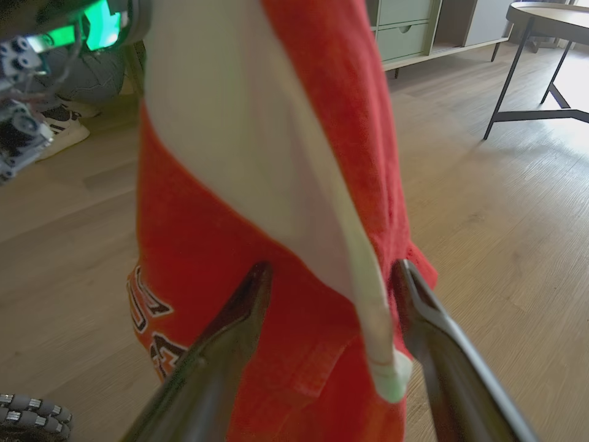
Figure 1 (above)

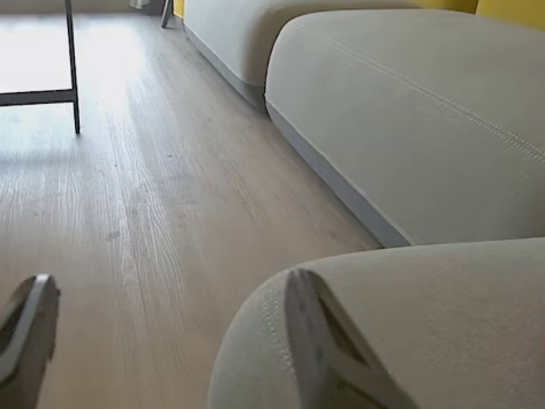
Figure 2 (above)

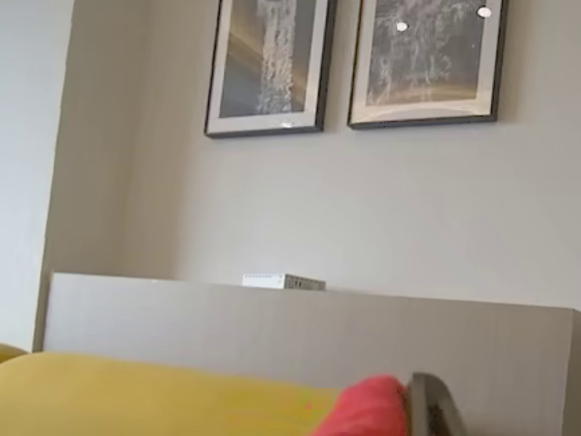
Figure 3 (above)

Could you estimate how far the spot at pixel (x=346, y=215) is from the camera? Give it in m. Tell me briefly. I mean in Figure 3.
1.620 metres from the camera.
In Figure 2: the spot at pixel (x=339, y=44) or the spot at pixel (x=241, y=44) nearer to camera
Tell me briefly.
The spot at pixel (x=339, y=44), I think.
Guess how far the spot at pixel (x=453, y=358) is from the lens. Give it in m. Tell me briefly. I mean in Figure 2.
Depth: 0.335 metres.
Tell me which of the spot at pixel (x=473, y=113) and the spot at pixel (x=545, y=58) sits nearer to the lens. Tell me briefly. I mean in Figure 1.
The spot at pixel (x=473, y=113), I think.
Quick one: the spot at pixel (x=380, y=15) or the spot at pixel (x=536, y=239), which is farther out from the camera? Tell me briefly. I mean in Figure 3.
I'd go with the spot at pixel (x=380, y=15).
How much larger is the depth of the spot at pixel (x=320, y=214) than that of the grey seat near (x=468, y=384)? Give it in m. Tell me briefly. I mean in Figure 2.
0.903 metres.
